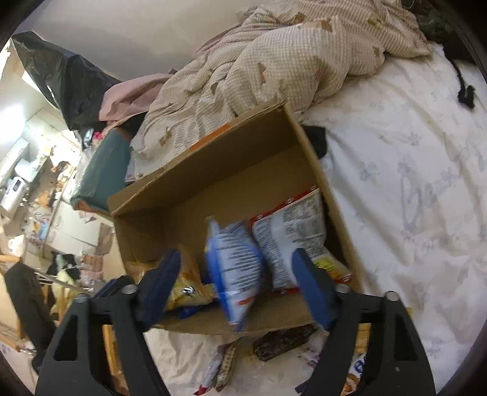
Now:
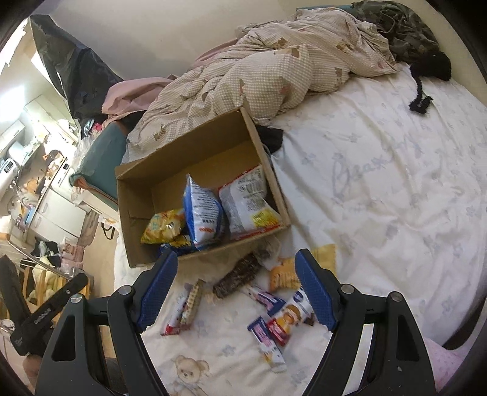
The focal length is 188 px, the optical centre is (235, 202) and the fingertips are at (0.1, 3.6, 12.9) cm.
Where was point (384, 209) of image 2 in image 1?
[459, 247]
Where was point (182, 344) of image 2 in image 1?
out of view
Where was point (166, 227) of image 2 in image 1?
[185, 293]
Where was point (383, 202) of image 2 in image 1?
[458, 237]
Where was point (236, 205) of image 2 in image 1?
[282, 252]
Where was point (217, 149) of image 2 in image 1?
[245, 164]
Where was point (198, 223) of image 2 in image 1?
[233, 294]
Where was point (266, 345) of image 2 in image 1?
out of view
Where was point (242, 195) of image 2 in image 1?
[290, 238]
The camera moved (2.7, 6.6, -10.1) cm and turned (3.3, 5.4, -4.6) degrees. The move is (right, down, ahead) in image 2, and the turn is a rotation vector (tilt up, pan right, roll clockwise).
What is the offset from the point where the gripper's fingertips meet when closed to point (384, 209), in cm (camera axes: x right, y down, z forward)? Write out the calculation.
Same point in image 1: (459, 247)
Lens distortion: too large to triangulate
Estimated depth ≈ 20.6 cm
Right of the camera ≈ 21.3 cm
Down from the camera ≈ 1.0 cm
From the fingertips = (right, down, depth) − fingertips = (21.3, 1.0, 20.6) − (0.1, 3.6, 12.9) = (21.2, -2.6, 7.7) cm
If I closed now, would that point be between the fingertips? no
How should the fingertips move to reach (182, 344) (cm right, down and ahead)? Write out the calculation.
Same point in image 1: out of view, so can't triangulate
Estimated depth ≈ 25.2 cm
Right of the camera ≈ -9.5 cm
Down from the camera ≈ 24.9 cm
From the fingertips = (right, down, depth) − fingertips = (-9.5, 24.9, 25.2) − (0.1, 3.6, 12.9) = (-9.6, 21.3, 12.3) cm
If I closed now, would that point be between the fingertips? no
